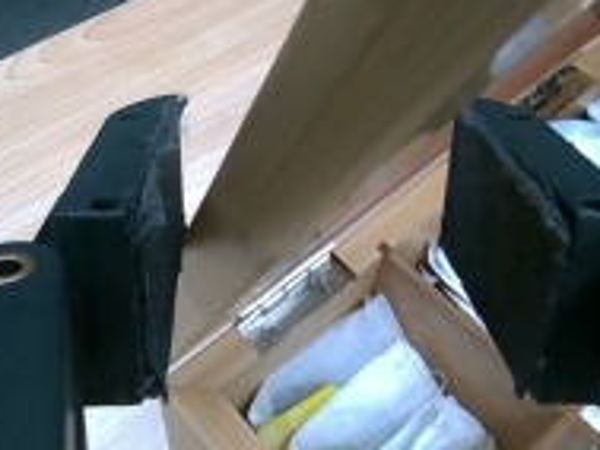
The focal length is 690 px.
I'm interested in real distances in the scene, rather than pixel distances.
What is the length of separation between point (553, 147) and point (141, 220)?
55 millimetres

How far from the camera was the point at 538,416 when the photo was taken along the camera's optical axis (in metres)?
0.198

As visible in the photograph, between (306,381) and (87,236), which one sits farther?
(306,381)

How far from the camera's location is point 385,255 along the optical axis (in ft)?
0.711

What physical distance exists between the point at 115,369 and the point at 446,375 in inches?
6.05

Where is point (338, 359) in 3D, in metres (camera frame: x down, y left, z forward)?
(0.042, -0.012, 0.222)

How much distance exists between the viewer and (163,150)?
9.7cm

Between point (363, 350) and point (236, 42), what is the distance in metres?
0.215

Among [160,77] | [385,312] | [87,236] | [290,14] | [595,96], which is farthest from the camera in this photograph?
[290,14]

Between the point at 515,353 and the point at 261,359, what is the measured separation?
11.6 cm

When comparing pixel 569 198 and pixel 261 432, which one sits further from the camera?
pixel 261 432

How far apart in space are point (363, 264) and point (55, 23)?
130.0cm

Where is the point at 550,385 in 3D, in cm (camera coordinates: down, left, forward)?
(2.0, -3.1, 8.8)

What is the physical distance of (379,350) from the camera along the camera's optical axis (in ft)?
0.746

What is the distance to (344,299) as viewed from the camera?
0.216 metres

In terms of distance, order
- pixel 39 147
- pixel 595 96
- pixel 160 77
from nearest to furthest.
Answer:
1. pixel 595 96
2. pixel 39 147
3. pixel 160 77

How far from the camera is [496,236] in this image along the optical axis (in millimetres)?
95

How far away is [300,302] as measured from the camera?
207 mm

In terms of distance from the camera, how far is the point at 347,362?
8.80 inches

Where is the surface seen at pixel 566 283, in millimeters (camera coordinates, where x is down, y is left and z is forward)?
(7, -30, 81)

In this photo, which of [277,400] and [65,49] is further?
[65,49]

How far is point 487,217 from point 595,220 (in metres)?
0.021

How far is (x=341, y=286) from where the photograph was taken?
212 mm
